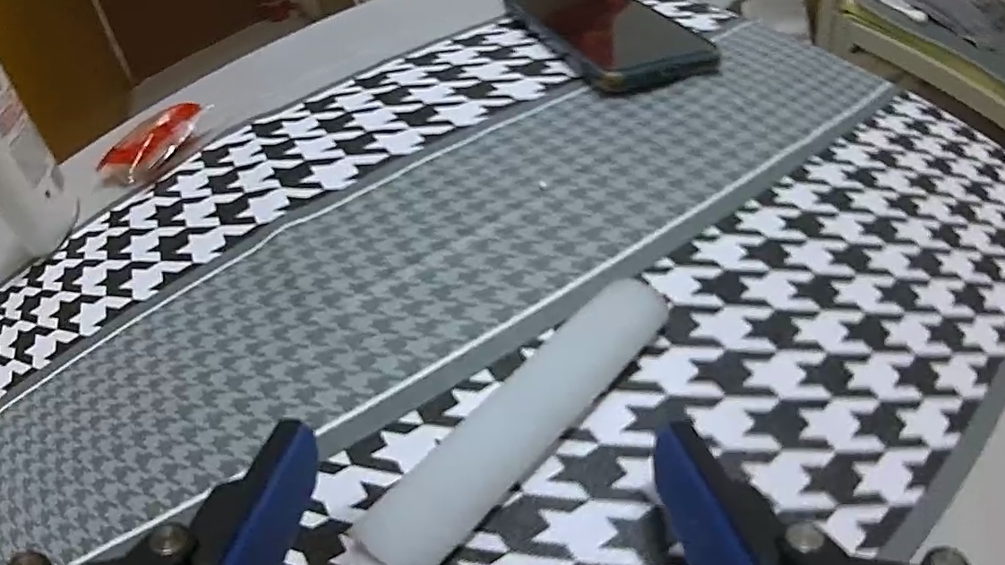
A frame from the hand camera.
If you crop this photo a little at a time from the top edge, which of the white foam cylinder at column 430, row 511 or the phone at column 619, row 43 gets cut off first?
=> the phone
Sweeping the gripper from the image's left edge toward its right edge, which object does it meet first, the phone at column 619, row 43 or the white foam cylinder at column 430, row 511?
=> the white foam cylinder
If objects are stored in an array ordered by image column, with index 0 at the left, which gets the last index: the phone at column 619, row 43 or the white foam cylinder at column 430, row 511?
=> the phone
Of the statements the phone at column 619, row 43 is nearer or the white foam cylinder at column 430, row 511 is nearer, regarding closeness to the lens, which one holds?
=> the white foam cylinder is nearer
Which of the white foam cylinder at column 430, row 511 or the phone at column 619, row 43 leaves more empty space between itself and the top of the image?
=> the white foam cylinder
